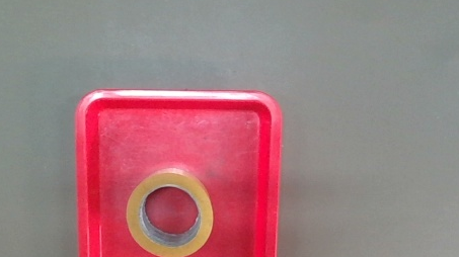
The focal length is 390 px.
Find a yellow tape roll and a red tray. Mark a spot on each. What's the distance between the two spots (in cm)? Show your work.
Yellow tape roll: pixel (169, 245), depth: about 50.8 cm
Red tray: pixel (212, 143), depth: about 53.2 cm
Gap across the image: about 14.5 cm
Depth gap = 53.2 - 50.8 = 2.4 cm
Distance = sqrt(gap across the image^2 + depth gap^2) = sqrt(14.5^2 + 2.4^2) = 14.7 cm
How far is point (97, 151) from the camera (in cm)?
53.2
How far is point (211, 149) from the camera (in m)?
0.533
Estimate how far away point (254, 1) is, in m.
0.509
